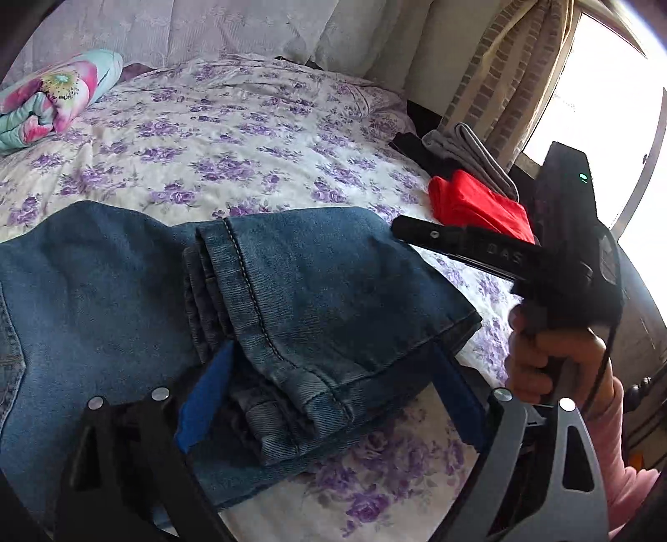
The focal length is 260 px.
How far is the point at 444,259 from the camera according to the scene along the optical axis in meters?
0.268

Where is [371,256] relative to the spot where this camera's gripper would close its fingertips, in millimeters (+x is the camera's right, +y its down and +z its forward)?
(24, -45, 22)

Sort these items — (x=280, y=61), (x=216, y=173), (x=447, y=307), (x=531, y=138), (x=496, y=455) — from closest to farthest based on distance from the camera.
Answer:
1. (x=496, y=455)
2. (x=447, y=307)
3. (x=216, y=173)
4. (x=280, y=61)
5. (x=531, y=138)

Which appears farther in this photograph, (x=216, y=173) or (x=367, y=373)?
(x=216, y=173)

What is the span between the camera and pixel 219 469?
7.1 centimetres

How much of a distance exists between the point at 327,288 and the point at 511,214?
46.9 cm

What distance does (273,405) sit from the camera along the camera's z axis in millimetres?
87

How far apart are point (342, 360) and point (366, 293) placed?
0.139 feet

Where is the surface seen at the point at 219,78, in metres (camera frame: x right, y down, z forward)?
(-0.282, -0.494, 0.463)

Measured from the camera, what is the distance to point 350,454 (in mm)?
99

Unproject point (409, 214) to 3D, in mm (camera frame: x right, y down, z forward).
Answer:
(104, -79, 324)

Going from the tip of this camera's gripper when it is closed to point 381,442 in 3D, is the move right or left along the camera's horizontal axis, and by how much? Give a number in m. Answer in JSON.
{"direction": "right", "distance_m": 0.025}

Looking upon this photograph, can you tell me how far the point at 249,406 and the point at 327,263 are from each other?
81mm

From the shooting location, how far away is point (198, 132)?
287 mm

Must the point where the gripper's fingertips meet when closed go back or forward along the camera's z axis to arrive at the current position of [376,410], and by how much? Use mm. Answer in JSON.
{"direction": "back", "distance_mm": 34}

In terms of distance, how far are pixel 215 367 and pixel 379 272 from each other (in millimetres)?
101

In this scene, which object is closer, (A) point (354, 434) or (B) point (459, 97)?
(A) point (354, 434)

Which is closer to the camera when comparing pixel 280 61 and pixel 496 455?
pixel 496 455

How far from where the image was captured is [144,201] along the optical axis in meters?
0.163

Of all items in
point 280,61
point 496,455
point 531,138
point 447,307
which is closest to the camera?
point 496,455

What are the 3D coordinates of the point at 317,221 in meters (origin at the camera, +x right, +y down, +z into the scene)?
(-0.009, -0.032, 0.151)

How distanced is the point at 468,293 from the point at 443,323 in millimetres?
132

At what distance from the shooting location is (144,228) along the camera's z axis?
0.366 feet

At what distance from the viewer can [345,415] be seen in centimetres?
8.5

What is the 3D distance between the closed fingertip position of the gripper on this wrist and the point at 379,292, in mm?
36

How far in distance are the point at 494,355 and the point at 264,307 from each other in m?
0.192

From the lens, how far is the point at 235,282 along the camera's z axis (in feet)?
0.352
